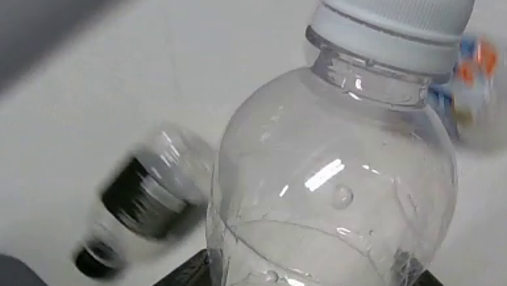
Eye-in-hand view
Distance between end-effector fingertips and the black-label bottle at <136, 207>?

Around 251 millimetres to the black-label bottle at <136, 207>.

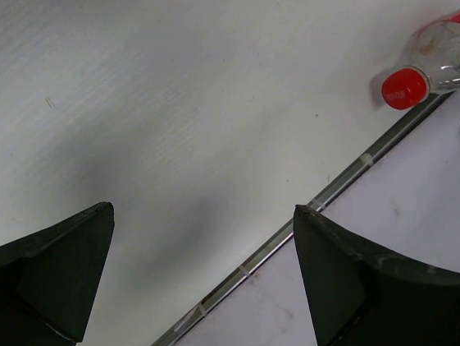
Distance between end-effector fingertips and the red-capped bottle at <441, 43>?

Around 243 millimetres to the red-capped bottle at <441, 43>.

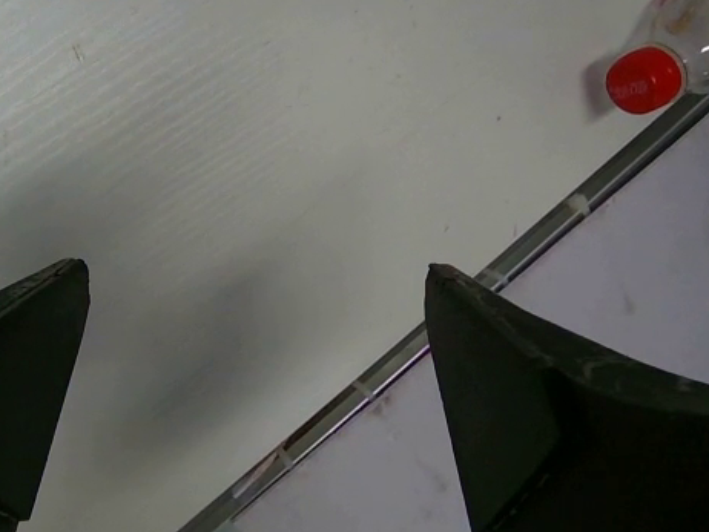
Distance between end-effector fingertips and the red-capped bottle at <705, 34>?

Around 270 millimetres to the red-capped bottle at <705, 34>.

